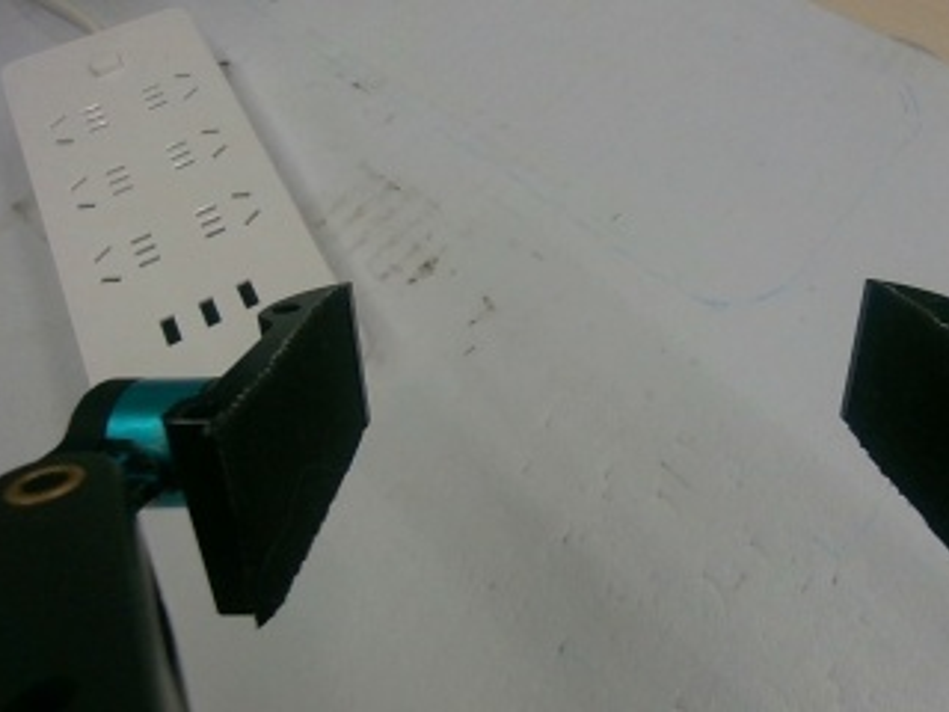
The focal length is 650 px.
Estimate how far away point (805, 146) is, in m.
0.291
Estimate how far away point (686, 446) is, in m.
0.223
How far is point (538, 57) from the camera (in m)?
0.329
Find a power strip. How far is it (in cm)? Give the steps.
Position in the image: (182, 241)
Opposite edges: (47, 240), (272, 165)
Span in pixels = √((272 - 47)² + (240 - 165)²) = 237 px
True span ≈ 8.7 cm
Depth = focal length · true span / span in pixels = 650 · 8.7 / 237 = 23.9 cm
